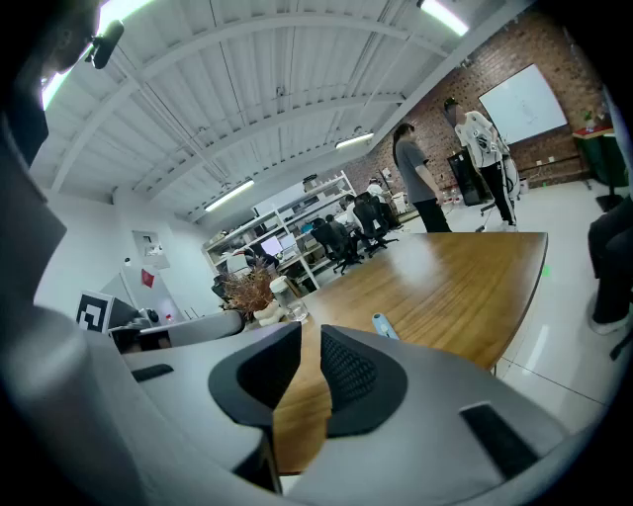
How far do you reckon point <248, 195> is from point <237, 198>?
A) 0.16 metres
B) 0.09 metres
C) 0.28 metres
D) 0.51 metres
C)

I want to know how far point <407, 160> is from the camera.
A) 0.49 metres
B) 2.26 metres
C) 4.86 metres
D) 1.05 metres
D)

depth from camera for point <248, 195>
A) 3.44 metres
B) 6.70 metres
A)

I need to know: is point <237, 198> over 2 metres from the camera?
A) Yes
B) No
A)

Checking: how far is point <343, 268> from my camera right now?
A) 4.98 metres
B) 2.67 metres
C) 9.28 metres
B)

Guess how far point <248, 217> is from the lens.
A) 1.78 metres
B) 3.70 metres
C) 7.68 metres
B)

i need the depth for point <214, 298>
A) 4.71 metres
B) 2.69 metres
B)

